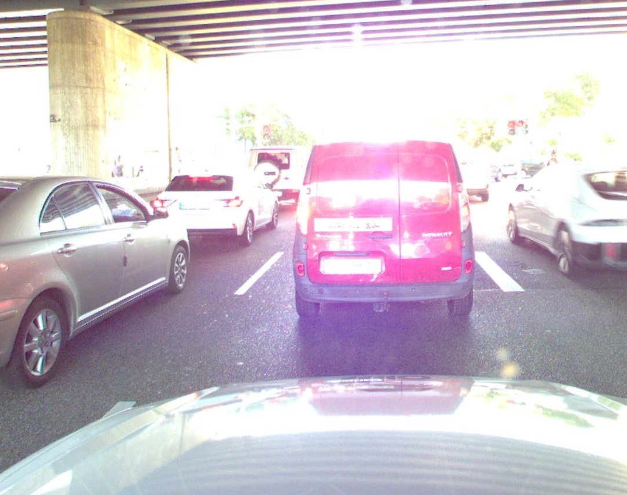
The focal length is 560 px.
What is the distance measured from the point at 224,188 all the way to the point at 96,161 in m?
4.41

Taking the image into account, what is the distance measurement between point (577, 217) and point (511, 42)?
12.7m

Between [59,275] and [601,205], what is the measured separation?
5638 millimetres

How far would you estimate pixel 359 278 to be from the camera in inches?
207

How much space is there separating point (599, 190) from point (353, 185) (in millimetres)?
3416

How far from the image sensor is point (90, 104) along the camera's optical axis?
1286 centimetres

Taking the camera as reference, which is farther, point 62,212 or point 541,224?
point 541,224

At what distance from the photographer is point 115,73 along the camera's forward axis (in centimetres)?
1358

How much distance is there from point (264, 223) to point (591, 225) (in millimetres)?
7120

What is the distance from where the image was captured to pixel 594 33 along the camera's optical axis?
53.5ft

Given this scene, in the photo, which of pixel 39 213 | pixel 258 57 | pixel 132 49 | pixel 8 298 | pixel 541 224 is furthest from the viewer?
pixel 258 57

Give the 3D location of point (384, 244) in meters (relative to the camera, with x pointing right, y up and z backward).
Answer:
(0.67, 0.05, -5.18)

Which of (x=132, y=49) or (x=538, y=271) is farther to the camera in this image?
(x=132, y=49)

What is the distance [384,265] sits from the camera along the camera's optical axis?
5.21 metres

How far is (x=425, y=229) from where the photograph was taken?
5.14 m

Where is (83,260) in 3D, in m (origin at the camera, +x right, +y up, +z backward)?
(-1.77, -0.07, -4.74)

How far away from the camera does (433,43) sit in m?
17.6

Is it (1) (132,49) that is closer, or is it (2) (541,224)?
(2) (541,224)

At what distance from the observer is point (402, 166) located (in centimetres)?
512

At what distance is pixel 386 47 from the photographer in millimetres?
18107

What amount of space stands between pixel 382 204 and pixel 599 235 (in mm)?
2852

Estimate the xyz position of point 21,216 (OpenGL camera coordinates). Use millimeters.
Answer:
(-1997, 245, -4197)

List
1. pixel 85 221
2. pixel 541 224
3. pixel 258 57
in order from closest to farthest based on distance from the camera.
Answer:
pixel 85 221 < pixel 541 224 < pixel 258 57
